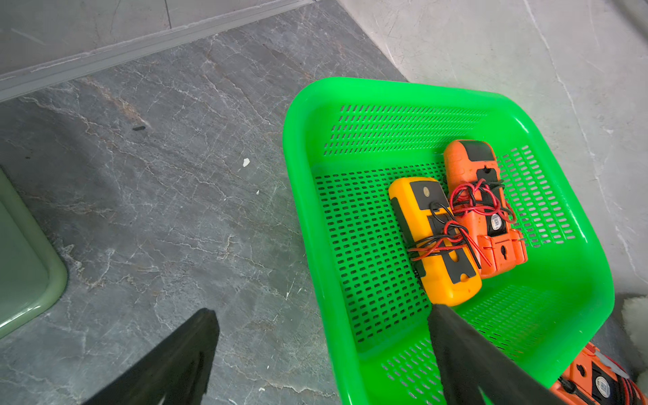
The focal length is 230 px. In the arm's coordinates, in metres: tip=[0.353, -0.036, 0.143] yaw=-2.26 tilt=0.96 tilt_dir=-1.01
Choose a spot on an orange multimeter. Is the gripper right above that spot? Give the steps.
Orange multimeter: pixel (480, 210)
Spot straight below the gripper: (265, 310)
Gap right in the picture ≈ 0.245 m
Gap up in the picture ≈ 0.105 m
Picture right, in the arm's axes = (cos(yaw), sin(yaw)) = (cos(-2.26), sin(-2.26)) = (-0.636, -0.772)
Picture up, in the arm's axes = (-sin(yaw), cos(yaw)) = (0.772, -0.636)
Move = gap right × picture right + gap up × picture up = 0.245 × (-0.636, -0.772) + 0.105 × (0.772, -0.636) = (-0.075, -0.256) m
New position = tip + move = (0.353, -0.036) + (-0.075, -0.256) = (0.278, -0.292) m
Length of the move = √((-0.075)² + (-0.256)²) = 0.267 m
Lined up (within 0.02 m)? 0.267 ≥ 0.02, so no
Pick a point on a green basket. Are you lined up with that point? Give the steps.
Green basket: pixel (298, 196)
Spot straight below the gripper: (265, 310)
Gap right in the picture ≈ -0.003 m
Gap up in the picture ≈ 0.068 m
Picture right, in the arm's axes = (cos(yaw), sin(yaw)) = (cos(-2.26), sin(-2.26)) = (-0.636, -0.772)
Picture up, in the arm's axes = (-sin(yaw), cos(yaw)) = (0.772, -0.636)
Move = gap right × picture right + gap up × picture up = -0.003 × (-0.636, -0.772) + 0.068 × (0.772, -0.636) = (0.054, -0.041) m
New position = tip + move = (0.353, -0.036) + (0.054, -0.041) = (0.407, -0.077) m
Length of the move = √(0.054² + (-0.041)²) = 0.068 m
Lined up (within 0.02 m)? 0.068 ≥ 0.02, so no
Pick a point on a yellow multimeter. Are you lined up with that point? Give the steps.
Yellow multimeter: pixel (434, 245)
Spot straight below the gripper: (265, 310)
Gap right in the picture ≈ 0.160 m
Gap up in the picture ≈ 0.058 m
Picture right, in the arm's axes = (cos(yaw), sin(yaw)) = (cos(-2.26), sin(-2.26)) = (-0.636, -0.772)
Picture up, in the arm's axes = (-sin(yaw), cos(yaw)) = (0.772, -0.636)
Move = gap right × picture right + gap up × picture up = 0.160 × (-0.636, -0.772) + 0.058 × (0.772, -0.636) = (-0.057, -0.160) m
New position = tip + move = (0.353, -0.036) + (-0.057, -0.160) = (0.296, -0.196) m
Length of the move = √((-0.057)² + (-0.160)²) = 0.170 m
Lined up (within 0.02 m)? 0.170 ≥ 0.02, so no
